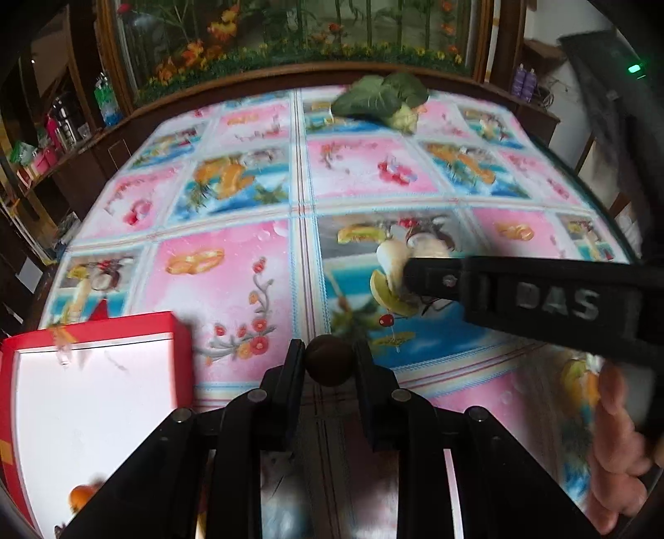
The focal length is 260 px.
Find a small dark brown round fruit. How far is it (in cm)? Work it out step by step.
Position in the image: (328, 360)
Endpoints: (330, 334), (330, 387)
Size in the image = 387 - 334 = 53 px
Actual size: about 2.4 cm
Depth = focal length * actual size / size in the image = 260 * 2.4 / 53 = 11.8 cm
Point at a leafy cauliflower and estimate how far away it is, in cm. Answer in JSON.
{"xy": [385, 99], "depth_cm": 27.6}
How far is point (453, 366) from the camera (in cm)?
13.2
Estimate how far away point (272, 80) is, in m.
0.820
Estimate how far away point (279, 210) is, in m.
0.209
